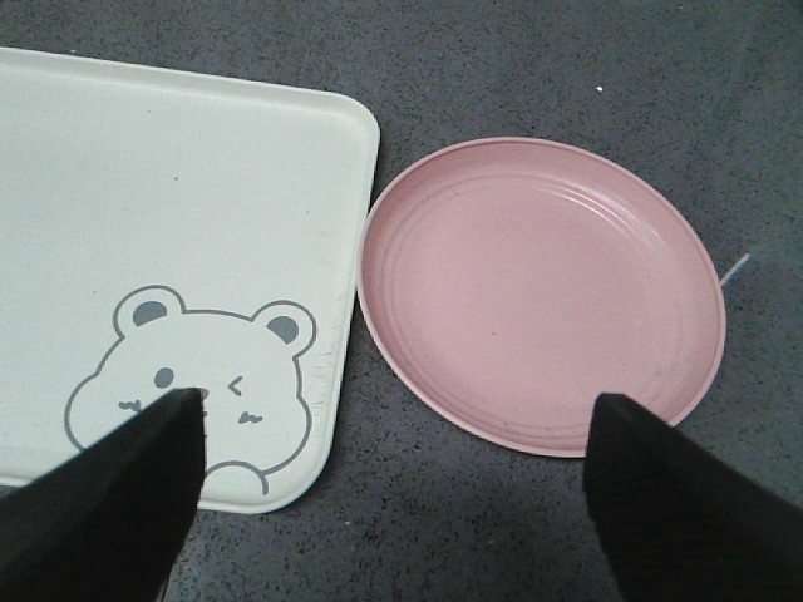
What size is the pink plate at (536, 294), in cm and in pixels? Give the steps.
Physical span: about 19.5 cm
Edge pixels: (371, 212), (710, 381)
Span in the image = sqrt((710 - 371)^2 + (381 - 212)^2) = 379 px
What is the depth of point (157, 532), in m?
0.099
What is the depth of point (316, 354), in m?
0.323
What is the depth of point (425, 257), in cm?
35.9
